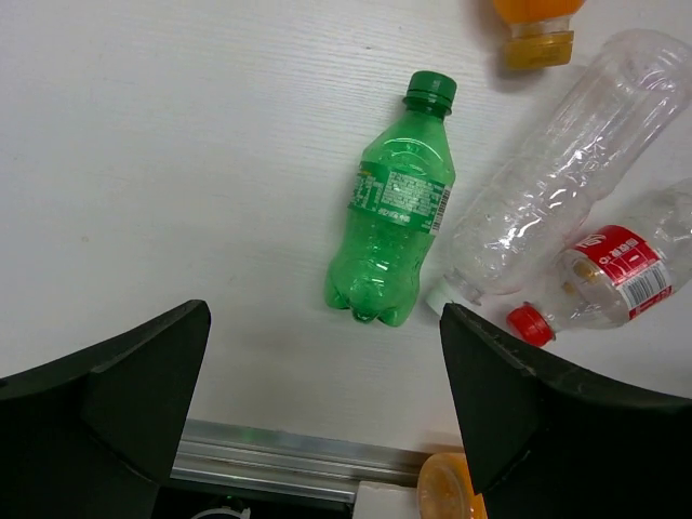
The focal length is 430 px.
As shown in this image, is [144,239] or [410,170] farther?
[144,239]

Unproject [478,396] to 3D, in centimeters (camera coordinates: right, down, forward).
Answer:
(3.7, 3.5, 11.0)

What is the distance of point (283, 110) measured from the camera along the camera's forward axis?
0.298m

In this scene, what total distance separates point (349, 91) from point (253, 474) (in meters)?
0.306

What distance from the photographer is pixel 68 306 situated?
1.035 ft

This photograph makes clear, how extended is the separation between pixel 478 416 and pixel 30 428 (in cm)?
9.7

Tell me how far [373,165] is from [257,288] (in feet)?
0.417

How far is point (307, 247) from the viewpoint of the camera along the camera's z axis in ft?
1.029

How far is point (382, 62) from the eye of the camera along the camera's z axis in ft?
0.967

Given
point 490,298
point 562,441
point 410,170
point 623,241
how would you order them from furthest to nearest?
point 490,298 → point 623,241 → point 410,170 → point 562,441

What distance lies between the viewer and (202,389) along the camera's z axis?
0.328 metres

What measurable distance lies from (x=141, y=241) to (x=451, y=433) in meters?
0.282

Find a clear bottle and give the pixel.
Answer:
(562,162)

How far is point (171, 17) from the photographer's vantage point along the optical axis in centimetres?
28.7

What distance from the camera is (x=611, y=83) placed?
0.259m

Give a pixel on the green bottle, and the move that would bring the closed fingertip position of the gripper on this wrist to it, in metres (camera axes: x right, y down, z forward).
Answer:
[391,229], offset (0.038, -0.037, 0.107)

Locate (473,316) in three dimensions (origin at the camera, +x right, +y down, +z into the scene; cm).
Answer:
(4.1, 1.6, 12.7)

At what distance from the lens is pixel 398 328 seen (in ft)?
1.066
